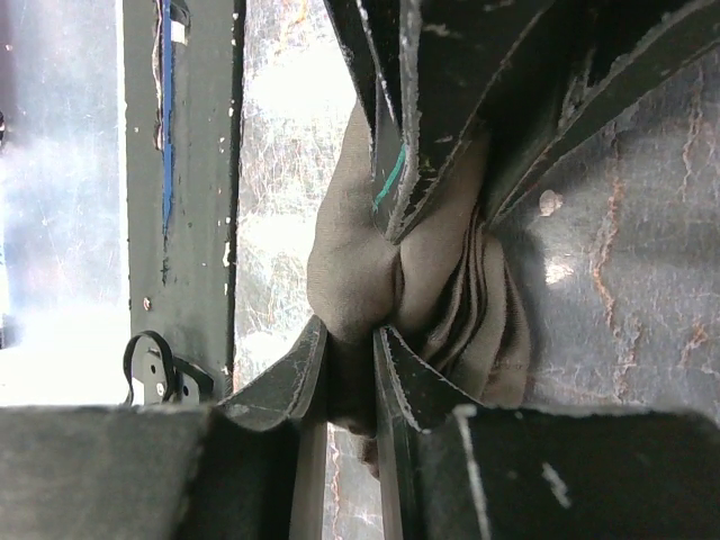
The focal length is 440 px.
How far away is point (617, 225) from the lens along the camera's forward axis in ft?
0.376

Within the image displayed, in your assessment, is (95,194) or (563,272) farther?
(95,194)

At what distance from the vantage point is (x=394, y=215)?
0.348 ft

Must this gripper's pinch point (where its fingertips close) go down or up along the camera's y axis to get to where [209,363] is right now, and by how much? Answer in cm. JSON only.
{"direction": "down", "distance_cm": 3.2}

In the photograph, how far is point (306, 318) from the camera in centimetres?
19.6

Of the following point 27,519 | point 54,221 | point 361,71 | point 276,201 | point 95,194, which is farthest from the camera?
point 54,221

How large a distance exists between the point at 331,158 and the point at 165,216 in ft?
0.438

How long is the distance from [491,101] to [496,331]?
0.062 m

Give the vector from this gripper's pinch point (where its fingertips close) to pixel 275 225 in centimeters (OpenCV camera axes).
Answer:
(-3.6, -4.2, 5.5)

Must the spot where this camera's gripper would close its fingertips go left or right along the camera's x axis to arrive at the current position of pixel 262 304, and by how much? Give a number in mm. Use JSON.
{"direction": "left", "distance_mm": 45}

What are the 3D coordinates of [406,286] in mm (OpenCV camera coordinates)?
(14, 4, 124)

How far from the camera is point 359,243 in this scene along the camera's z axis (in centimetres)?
12.3

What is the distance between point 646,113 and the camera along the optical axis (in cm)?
10.8

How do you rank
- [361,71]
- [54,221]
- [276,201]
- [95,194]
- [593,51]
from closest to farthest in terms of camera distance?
[593,51] < [361,71] < [276,201] < [95,194] < [54,221]

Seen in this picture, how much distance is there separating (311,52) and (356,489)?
0.183m

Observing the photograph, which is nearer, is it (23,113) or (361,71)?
(361,71)

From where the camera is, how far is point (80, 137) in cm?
33.7

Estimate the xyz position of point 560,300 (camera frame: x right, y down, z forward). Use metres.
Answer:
(0.058, 0.009, 0.126)

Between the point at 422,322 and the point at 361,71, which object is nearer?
the point at 361,71

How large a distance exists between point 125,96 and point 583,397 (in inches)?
11.92

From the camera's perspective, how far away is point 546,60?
8.2 centimetres

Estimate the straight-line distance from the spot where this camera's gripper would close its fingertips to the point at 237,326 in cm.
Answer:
10.2

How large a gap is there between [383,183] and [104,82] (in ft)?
0.947

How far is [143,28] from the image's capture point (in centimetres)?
25.6

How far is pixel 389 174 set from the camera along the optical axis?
9.7cm

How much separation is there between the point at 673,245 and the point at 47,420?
0.127 meters

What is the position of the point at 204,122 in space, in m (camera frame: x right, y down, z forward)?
(-0.081, -0.079, 0.231)
